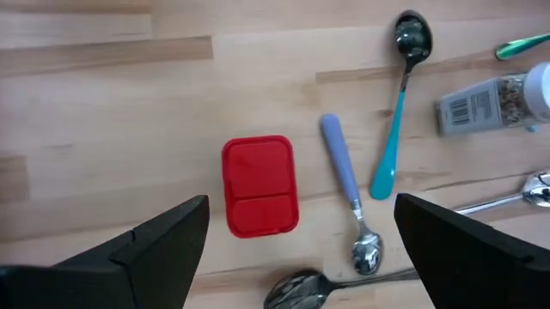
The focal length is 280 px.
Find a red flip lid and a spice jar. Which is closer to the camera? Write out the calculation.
Red flip lid: at (256, 157), depth ~ 18.4 cm
Spice jar: at (504, 102), depth ~ 21.4 cm
Comparison: 18.4 < 21.4
Closer: red flip lid
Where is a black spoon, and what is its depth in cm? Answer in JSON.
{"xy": [301, 292], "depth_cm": 24.2}
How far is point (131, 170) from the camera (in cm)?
25.0
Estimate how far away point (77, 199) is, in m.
0.243
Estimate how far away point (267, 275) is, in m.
0.264
